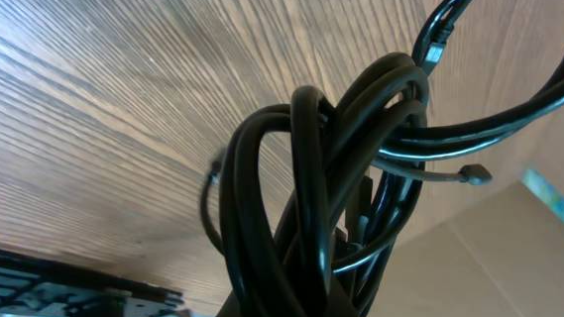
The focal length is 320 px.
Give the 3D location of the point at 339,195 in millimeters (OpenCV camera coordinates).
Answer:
(14, 9, 80)

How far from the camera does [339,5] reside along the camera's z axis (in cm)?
26.2

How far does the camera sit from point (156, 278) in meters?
0.489

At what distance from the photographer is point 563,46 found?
0.424 meters

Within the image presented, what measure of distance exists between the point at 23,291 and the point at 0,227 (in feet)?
0.284

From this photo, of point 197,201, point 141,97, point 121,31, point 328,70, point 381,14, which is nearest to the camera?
point 121,31

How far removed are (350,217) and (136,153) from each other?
0.234 meters

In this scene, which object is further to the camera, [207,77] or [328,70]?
[328,70]

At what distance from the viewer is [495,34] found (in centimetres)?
35.5

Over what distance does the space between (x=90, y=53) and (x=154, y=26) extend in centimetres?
4.7

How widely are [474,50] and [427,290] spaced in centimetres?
61.0

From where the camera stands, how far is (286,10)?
0.250 metres

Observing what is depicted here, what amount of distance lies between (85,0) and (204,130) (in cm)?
13.9

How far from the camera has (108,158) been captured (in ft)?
0.965

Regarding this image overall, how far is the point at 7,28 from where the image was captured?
0.198 meters

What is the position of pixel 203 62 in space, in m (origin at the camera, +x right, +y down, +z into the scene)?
(-0.062, -0.076, 0.258)

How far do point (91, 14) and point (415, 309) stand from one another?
834 millimetres

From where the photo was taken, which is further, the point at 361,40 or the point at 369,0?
the point at 361,40

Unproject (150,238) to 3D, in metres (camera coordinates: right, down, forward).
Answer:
(-0.165, 0.100, 0.409)

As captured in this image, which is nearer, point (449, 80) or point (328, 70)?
point (328, 70)

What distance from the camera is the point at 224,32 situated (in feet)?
0.807

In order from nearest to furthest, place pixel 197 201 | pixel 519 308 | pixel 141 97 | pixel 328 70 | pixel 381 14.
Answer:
pixel 141 97
pixel 381 14
pixel 328 70
pixel 197 201
pixel 519 308

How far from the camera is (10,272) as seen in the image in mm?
329
